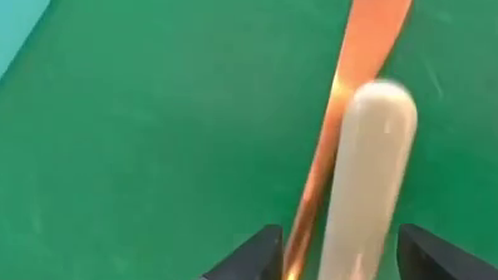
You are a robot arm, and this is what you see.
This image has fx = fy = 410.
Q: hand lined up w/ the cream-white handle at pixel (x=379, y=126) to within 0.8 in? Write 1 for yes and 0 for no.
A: 0
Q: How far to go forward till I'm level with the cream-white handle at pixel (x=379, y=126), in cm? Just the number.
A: 0.8
